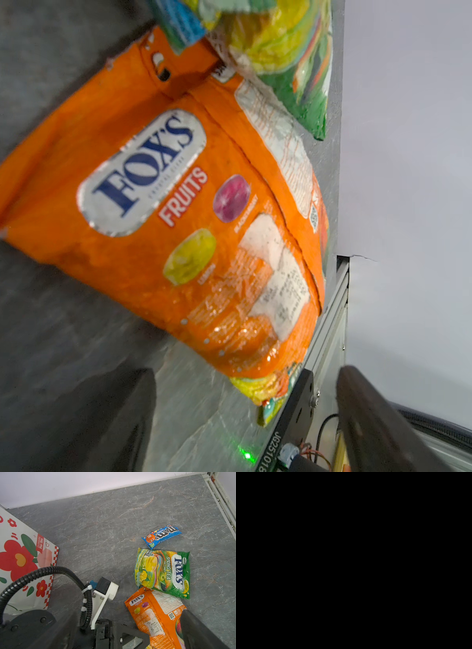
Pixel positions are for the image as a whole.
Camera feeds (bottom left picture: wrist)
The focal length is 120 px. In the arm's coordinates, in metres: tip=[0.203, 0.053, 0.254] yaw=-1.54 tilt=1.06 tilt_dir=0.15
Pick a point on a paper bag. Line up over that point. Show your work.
Paper bag: at (0, 555)
Going straight down, the gripper lands at: (148, 627)
Error right in the image ~ -0.303 m
Error up in the image ~ 0.125 m
Image right, in the arm's axes = (cos(yaw), sin(yaw)) = (cos(-1.54), sin(-1.54)) = (0.031, -1.000)
Image up, in the arm's axes = (-sin(yaw), cos(yaw)) = (1.000, 0.031)
Move = error right * image right + error up * image up = -0.303 * (0.031, -1.000) + 0.125 * (1.000, 0.031) = (0.116, 0.307) m
Goal = tip + move = (0.203, 0.053) + (0.116, 0.307) = (0.319, 0.360) m
Length of the move = sqrt(0.116**2 + 0.307**2) = 0.328 m
Lined up before moving (within 0.02 m)? 0.328 >= 0.02, so no
